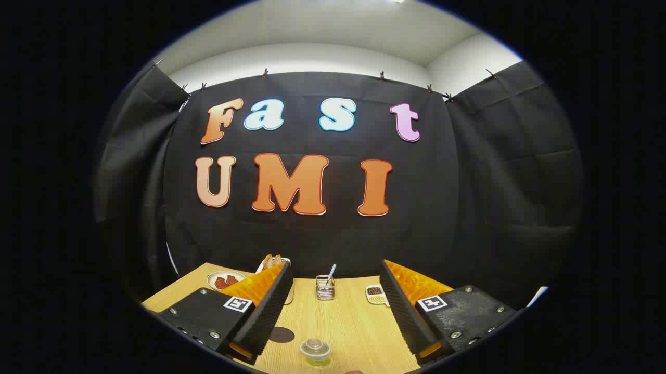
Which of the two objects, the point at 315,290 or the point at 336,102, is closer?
the point at 315,290

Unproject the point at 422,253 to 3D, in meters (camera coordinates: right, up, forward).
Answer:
(0.441, -0.361, 0.767)

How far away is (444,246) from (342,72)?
1.339 m

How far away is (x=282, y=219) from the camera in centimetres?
72.0

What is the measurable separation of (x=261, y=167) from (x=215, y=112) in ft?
1.885

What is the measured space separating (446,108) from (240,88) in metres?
1.342

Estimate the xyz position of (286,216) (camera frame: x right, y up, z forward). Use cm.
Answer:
(-22.7, -11.7, 72.1)

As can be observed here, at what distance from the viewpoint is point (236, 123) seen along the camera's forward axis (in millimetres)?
722

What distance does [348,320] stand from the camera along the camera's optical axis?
0.415m

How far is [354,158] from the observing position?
757 millimetres

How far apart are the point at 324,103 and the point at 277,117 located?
0.254 m

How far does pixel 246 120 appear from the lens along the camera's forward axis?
727 millimetres

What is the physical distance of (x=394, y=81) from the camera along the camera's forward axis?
0.804 meters

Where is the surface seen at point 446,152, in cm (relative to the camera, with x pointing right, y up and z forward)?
(62.4, 27.3, 81.2)

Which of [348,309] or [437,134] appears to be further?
[437,134]

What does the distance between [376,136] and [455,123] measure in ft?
2.008

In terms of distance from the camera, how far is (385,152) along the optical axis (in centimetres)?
77.4

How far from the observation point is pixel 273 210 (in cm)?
71.8

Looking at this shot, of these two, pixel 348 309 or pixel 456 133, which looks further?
pixel 456 133

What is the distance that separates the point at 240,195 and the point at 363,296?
747 millimetres

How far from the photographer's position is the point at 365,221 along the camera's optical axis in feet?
2.455

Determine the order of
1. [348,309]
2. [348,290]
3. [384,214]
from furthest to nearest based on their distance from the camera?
1. [384,214]
2. [348,290]
3. [348,309]

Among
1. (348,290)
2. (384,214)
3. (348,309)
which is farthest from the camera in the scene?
(384,214)
